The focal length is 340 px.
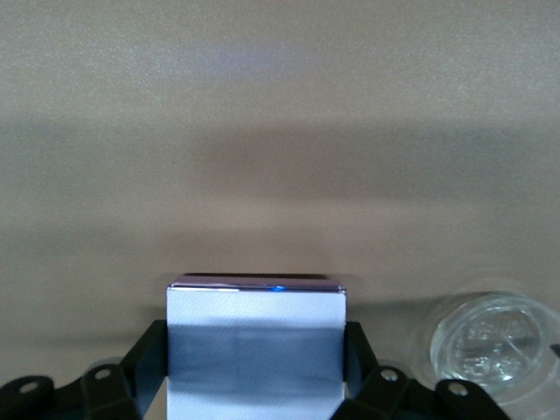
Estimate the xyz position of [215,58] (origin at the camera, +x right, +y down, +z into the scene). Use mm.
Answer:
(-26, -60, 132)

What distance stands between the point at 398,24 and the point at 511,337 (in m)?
0.16

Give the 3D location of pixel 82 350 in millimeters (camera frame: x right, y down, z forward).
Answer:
(-99, 69, 167)

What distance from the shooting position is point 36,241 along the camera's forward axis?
0.495ft

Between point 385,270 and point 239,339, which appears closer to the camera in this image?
point 239,339

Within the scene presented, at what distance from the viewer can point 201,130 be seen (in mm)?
140

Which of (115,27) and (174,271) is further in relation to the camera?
(174,271)

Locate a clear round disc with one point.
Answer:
(490, 346)

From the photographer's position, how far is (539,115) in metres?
0.14

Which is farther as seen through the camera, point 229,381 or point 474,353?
point 474,353

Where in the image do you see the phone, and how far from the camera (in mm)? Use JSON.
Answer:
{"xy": [255, 346], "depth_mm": 136}

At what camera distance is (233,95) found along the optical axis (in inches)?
5.36

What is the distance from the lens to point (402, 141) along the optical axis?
5.63 inches

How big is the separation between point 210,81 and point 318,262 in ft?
0.30

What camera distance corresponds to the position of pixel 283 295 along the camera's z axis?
0.14 meters

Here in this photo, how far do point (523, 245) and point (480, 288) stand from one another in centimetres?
2.8

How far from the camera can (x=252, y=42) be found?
0.13 metres

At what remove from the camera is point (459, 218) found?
0.15 m

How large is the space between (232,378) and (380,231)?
89 millimetres
